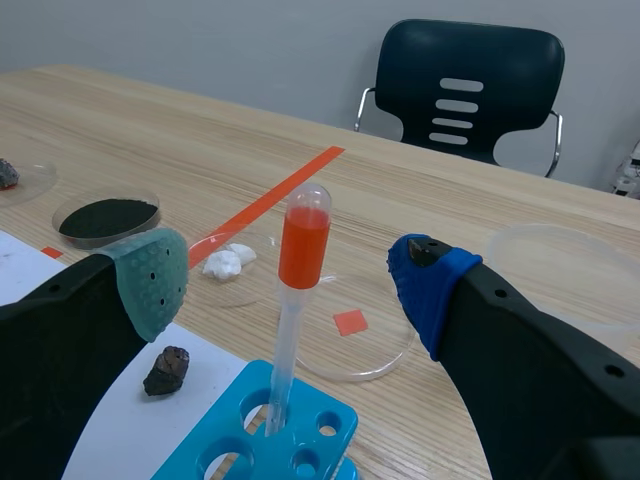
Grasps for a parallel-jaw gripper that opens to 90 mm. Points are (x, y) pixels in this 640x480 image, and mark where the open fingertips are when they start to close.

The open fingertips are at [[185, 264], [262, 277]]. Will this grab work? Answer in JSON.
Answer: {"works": true}

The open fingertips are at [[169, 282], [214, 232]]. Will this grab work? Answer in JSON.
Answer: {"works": false, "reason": "misses"}

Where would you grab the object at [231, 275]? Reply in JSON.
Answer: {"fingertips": [[199, 295], [256, 239]]}

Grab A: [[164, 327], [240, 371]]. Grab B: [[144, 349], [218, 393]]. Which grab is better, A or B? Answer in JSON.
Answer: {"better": "B", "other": "slips"}

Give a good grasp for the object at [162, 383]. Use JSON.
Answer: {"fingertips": [[150, 361], [196, 393]]}

